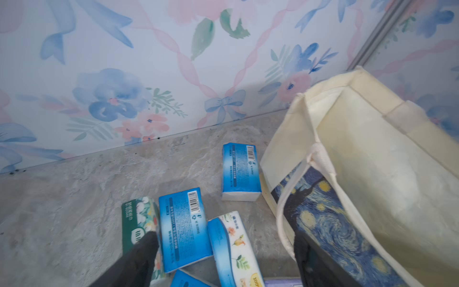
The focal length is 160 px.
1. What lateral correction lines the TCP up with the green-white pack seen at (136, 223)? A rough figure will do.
left 16 centimeters
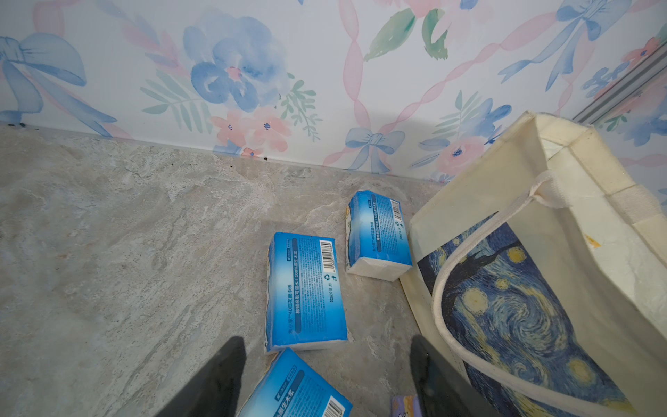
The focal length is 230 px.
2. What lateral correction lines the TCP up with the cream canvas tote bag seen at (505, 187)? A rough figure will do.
right 20 centimeters
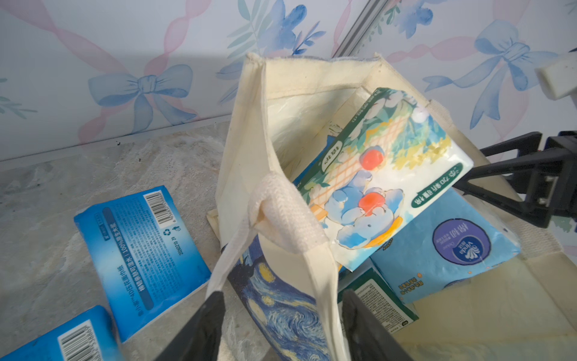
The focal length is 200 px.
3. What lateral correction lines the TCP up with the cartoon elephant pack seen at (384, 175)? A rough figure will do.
right 7 centimeters
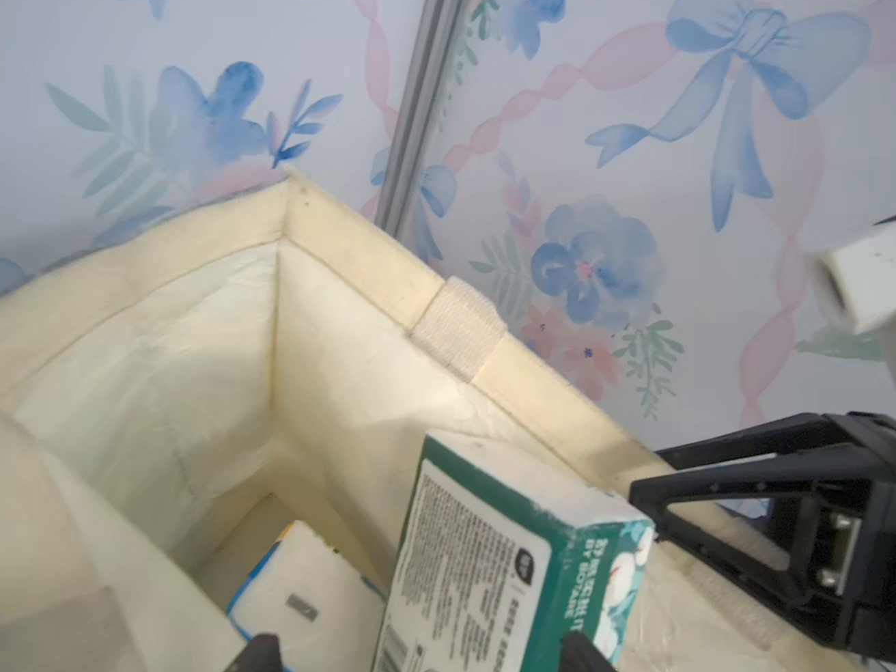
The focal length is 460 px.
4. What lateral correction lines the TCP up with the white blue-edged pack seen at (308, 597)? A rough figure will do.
left 6 centimeters
